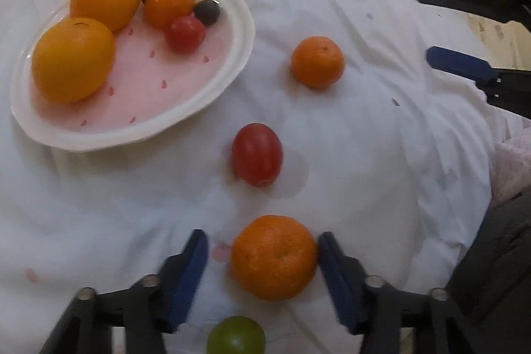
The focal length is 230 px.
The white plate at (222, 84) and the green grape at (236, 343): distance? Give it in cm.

About 14.1 cm.

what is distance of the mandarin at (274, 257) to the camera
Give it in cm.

About 10.3 cm.

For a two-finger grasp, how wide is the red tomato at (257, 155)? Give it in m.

About 0.030 m.

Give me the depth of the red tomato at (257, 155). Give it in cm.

About 13.0 cm.

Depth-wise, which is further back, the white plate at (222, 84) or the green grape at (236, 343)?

The white plate.

